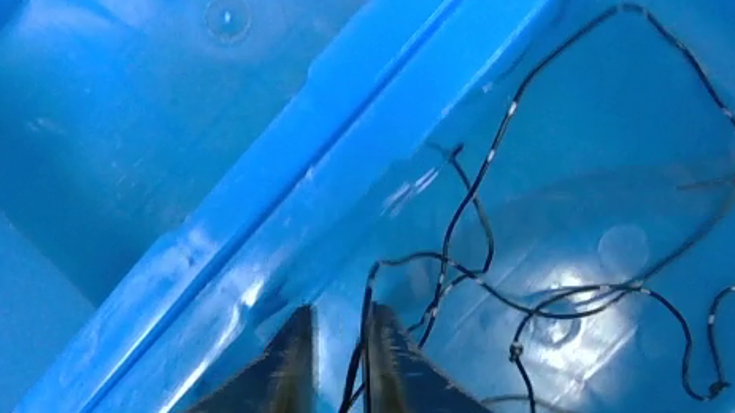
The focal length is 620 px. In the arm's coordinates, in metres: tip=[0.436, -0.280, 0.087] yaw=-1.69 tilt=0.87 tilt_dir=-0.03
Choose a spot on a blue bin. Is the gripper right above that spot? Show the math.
Blue bin: at (151, 97)
Where the gripper would land: (363, 300)
Gap right in the image ≈ -0.074 m
Gap up in the image ≈ 0.072 m
Image right, in the arm's axes = (cos(yaw), sin(yaw)) = (cos(-1.69), sin(-1.69)) = (-0.119, -0.993)
Image up, in the arm's axes = (-sin(yaw), cos(yaw)) = (0.993, -0.119)
Move = gap right × image right + gap up × image up = -0.074 × (-0.119, -0.993) + 0.072 × (0.993, -0.119) = (0.080, 0.065) m
Goal = tip + move = (0.436, -0.280) + (0.080, 0.065) = (0.516, -0.215) m
Length of the move = √(0.080² + 0.065²) = 0.103 m
Lined up (within 0.02 m)? 0.103 ≥ 0.02, so no
